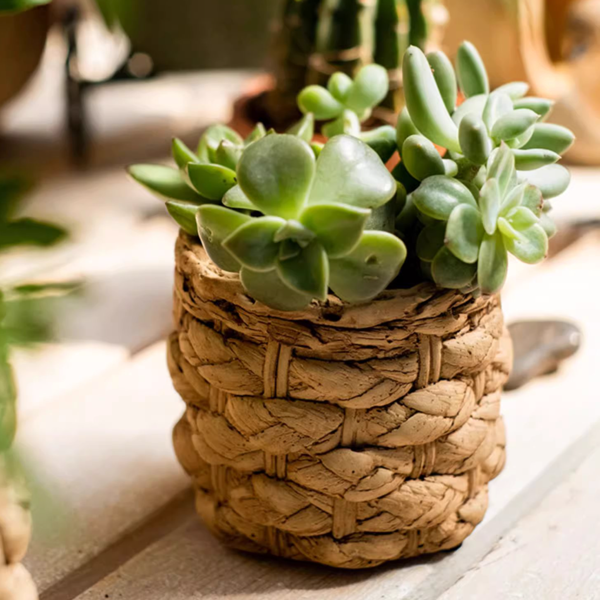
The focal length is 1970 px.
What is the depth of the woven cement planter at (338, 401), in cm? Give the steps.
Edge pixels: (168, 369), (511, 369)
Actual size ≈ 9.1 cm
Size in pixels = 511 − 168 = 343 px
Distance from the camera = focal length × actual size ÷ size in pixels = 1970 × 9.1 ÷ 343 = 52.3 cm
